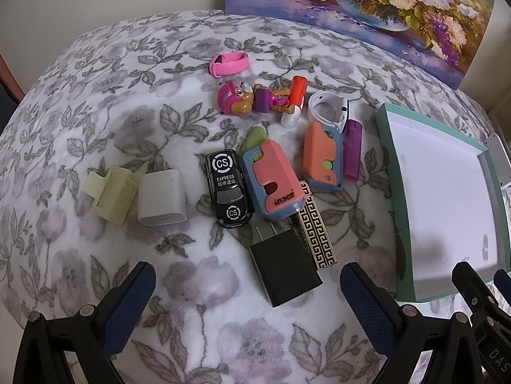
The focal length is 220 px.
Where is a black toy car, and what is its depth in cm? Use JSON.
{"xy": [228, 193], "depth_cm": 17.9}
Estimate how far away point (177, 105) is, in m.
0.241
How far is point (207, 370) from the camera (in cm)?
14.6
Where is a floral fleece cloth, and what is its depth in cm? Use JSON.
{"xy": [127, 96], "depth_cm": 25.1}
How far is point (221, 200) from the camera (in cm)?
18.0
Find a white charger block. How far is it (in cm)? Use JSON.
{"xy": [161, 190], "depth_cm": 17.7}
